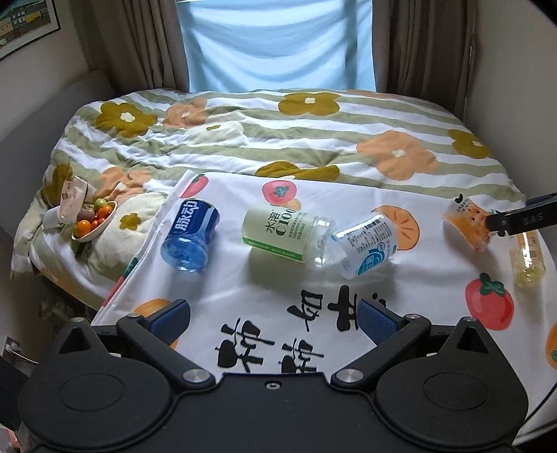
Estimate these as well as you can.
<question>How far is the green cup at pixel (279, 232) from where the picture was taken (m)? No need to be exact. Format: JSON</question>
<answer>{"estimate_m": 0.31}</answer>
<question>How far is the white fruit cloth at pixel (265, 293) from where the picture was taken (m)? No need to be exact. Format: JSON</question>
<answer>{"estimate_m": 0.32}</answer>
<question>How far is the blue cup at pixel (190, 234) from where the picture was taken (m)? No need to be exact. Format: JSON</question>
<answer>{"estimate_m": 0.31}</answer>
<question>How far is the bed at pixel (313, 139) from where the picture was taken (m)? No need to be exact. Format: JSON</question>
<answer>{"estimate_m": 0.84}</answer>
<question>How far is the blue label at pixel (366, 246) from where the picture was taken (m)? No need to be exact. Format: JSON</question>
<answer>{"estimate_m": 0.28}</answer>
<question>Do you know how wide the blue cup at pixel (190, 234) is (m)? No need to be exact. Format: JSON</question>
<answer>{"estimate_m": 0.06}</answer>
